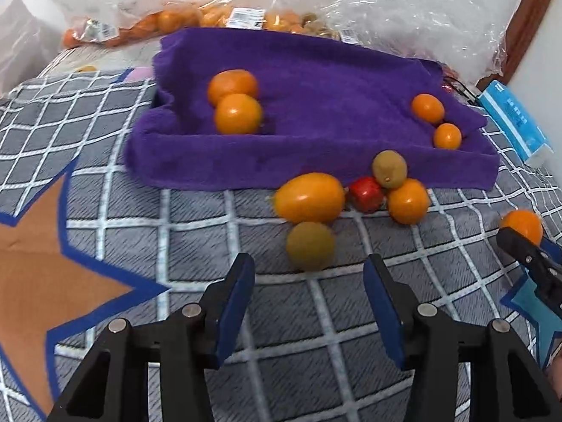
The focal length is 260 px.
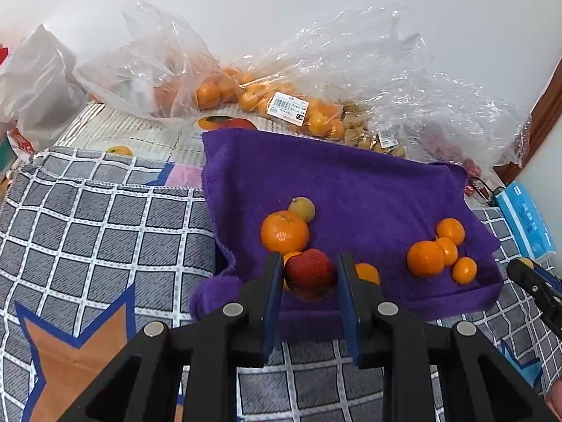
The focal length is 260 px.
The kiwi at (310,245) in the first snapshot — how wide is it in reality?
2.6 centimeters
